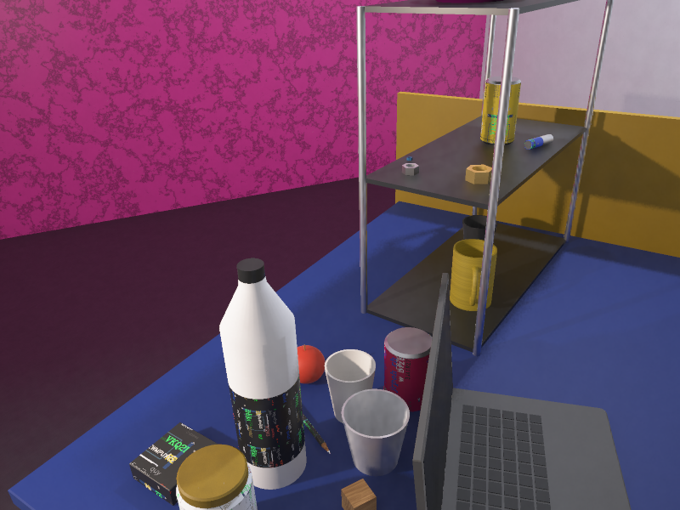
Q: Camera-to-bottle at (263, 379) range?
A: 62.7 centimetres
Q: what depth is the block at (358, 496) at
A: 66.2 centimetres
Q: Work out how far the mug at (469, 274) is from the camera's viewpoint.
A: 101.2 centimetres
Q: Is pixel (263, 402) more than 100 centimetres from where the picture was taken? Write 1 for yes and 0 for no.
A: 0
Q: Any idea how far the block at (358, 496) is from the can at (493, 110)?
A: 74.2 centimetres
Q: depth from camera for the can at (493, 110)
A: 104.9 centimetres
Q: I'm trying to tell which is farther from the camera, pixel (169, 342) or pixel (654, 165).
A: Pixel (169, 342)
